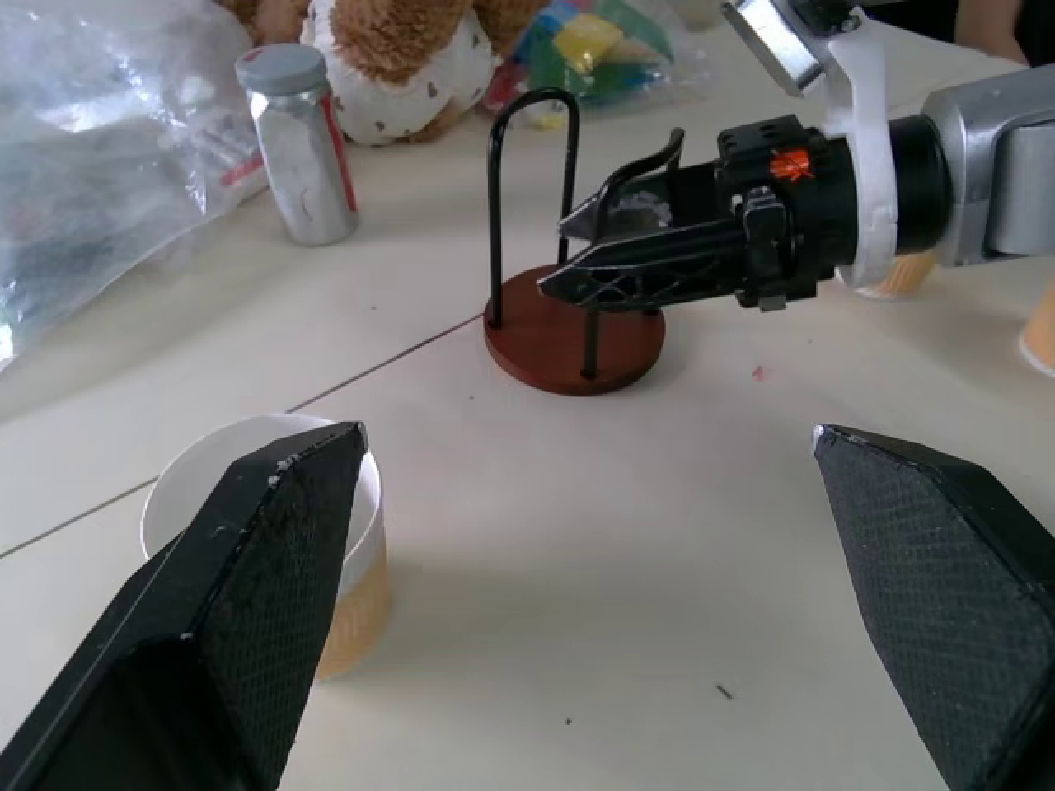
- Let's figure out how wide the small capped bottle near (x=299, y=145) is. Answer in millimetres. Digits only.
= 47
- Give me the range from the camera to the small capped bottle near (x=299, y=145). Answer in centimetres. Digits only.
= 36.6
